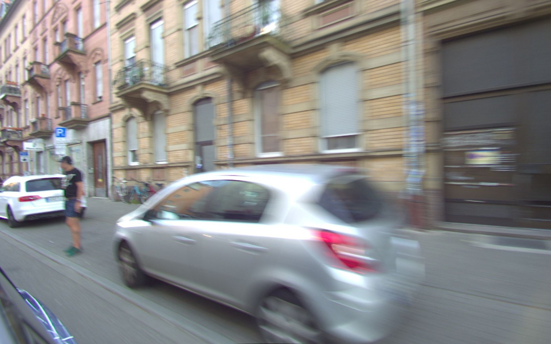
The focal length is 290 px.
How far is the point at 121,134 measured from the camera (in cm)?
1347

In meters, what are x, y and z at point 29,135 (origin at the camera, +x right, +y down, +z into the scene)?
(-16.79, -2.42, 19.92)

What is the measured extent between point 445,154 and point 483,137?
0.69 metres

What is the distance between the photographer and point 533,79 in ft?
16.3

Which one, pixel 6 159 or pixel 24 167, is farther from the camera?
pixel 6 159

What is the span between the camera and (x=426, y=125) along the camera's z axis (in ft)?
19.0

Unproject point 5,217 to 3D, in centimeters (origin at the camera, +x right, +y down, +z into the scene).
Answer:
(-769, 130, 828)

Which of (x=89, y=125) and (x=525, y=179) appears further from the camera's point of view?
(x=89, y=125)

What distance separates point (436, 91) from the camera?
19.0 feet

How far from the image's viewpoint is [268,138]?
335 inches

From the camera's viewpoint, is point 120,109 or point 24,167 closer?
point 120,109

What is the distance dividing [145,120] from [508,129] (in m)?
11.9

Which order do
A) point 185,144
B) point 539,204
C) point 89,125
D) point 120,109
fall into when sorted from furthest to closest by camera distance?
point 89,125 > point 120,109 > point 185,144 > point 539,204

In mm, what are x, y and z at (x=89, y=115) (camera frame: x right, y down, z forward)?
(-9925, -2918, 15619)

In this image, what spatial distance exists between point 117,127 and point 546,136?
1497cm

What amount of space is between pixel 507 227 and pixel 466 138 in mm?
1722

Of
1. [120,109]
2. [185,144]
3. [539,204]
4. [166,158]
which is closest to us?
[539,204]

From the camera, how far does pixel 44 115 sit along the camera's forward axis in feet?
63.0

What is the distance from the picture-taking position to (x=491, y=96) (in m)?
5.33

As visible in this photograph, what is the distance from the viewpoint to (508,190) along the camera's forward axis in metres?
5.25

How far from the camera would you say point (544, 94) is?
4.86 meters

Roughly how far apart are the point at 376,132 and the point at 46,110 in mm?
23250

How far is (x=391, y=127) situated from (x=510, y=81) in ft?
6.87
